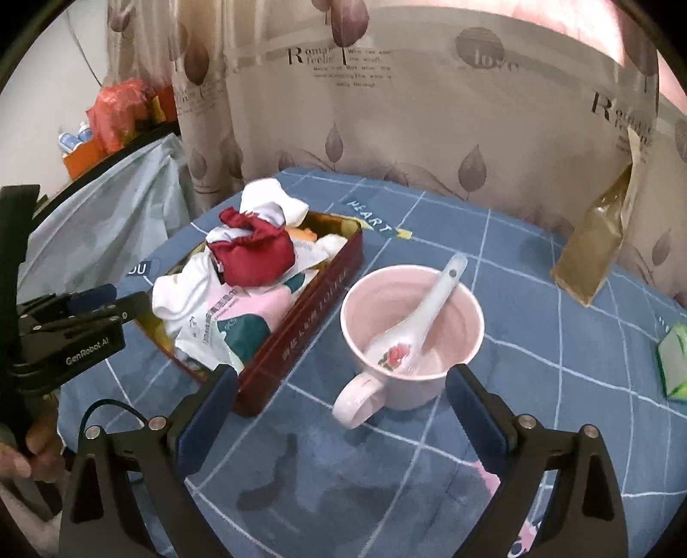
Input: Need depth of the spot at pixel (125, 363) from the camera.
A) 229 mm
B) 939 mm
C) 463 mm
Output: A
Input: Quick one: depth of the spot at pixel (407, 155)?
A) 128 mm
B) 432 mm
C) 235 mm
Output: B
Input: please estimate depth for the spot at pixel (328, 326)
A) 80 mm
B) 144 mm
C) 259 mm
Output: C
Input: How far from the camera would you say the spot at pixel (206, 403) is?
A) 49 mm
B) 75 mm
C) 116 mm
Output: B
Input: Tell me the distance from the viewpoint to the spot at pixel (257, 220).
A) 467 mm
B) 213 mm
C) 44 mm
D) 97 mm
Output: B
